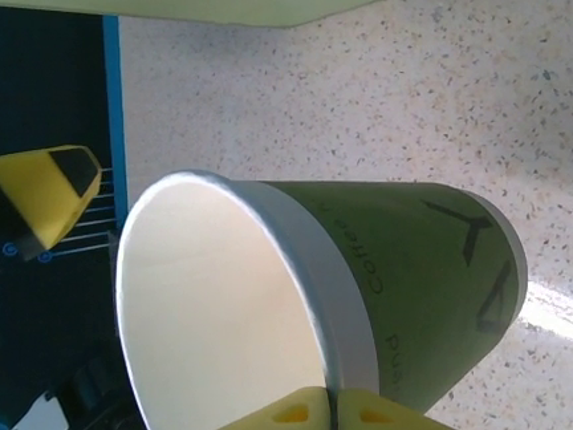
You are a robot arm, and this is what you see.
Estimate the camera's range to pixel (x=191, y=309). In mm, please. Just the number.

160

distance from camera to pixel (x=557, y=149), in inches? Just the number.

9.3

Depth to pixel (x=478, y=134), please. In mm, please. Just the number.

269

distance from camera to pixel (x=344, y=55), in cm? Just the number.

33.9

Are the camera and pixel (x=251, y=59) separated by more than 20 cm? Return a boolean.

True

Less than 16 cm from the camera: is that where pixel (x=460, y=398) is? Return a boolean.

False

